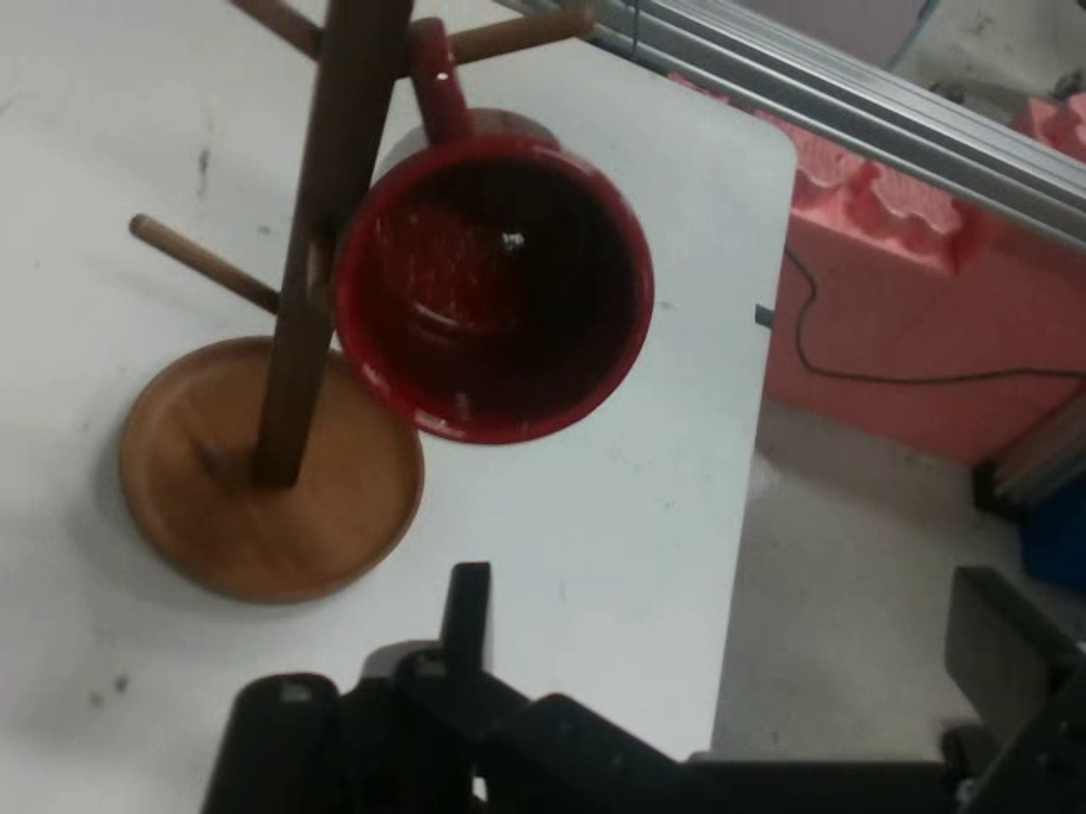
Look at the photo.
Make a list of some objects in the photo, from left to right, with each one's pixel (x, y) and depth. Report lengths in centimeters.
wooden mug rack: [262, 470], 50.5 cm
red mug: [494, 285], 40.4 cm
aluminum rail: [720, 44], 101.3 cm
pink foam block: [913, 280], 125.4 cm

